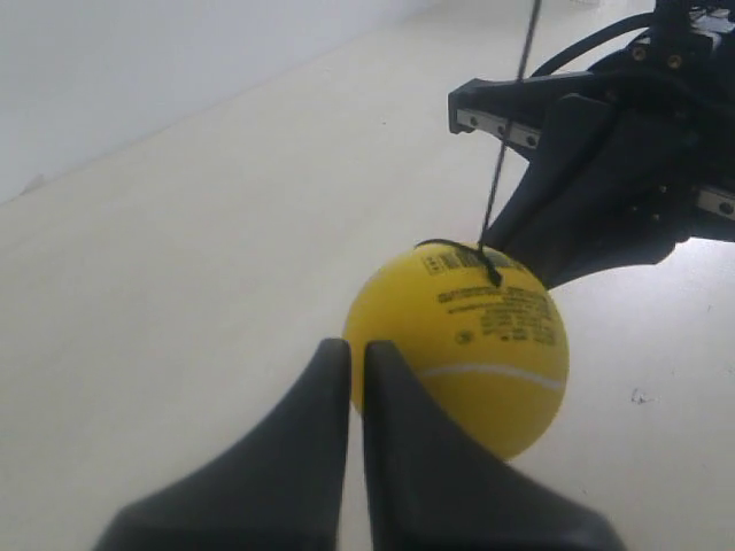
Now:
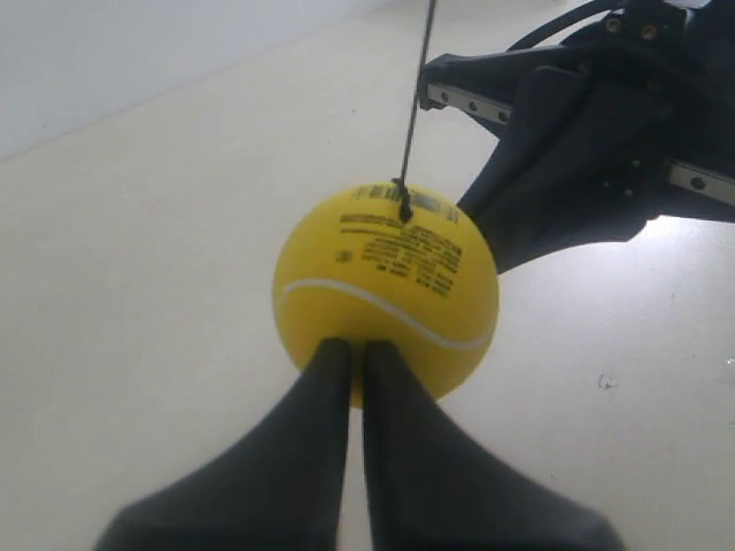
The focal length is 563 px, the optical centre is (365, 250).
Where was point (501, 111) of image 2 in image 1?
[529, 136]
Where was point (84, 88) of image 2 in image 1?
[128, 108]
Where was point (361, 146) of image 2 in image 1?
[393, 159]
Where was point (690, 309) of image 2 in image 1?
[725, 323]
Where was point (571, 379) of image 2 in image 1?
[604, 394]
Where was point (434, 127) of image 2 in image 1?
[465, 140]
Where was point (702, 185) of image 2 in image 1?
[730, 210]
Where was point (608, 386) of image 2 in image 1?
[641, 400]
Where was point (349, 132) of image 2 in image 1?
[381, 146]
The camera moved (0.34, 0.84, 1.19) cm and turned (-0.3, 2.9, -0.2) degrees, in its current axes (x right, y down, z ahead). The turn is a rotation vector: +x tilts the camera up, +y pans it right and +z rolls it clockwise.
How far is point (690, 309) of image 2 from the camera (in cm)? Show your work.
In image 1: (725, 323)
Lens distortion: small
With the camera's turn undone = (725, 323) rotated by (0.3, -2.9, 0.2) degrees = (686, 319)
Parallax in y = 319 - 309 = 10 px
Pixels from centre = 319 - 250 = 69 px
Depth = (focal length * move down - pixels from centre * move ahead) / parallax = (563 * 0.84 - 69 * 1.19) / 10 = (472.92 - 82.11) / 10 = 390.81 / 10 = 39.1 cm
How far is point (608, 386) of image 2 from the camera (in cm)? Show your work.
In image 1: (641, 400)
Lens distortion: small
With the camera's turn undone = (641, 400) rotated by (0.3, -2.9, 0.2) degrees = (606, 394)
Parallax in y = 394 - 386 = 8 px, too small to triangulate
Estimated depth: about 32.9 cm
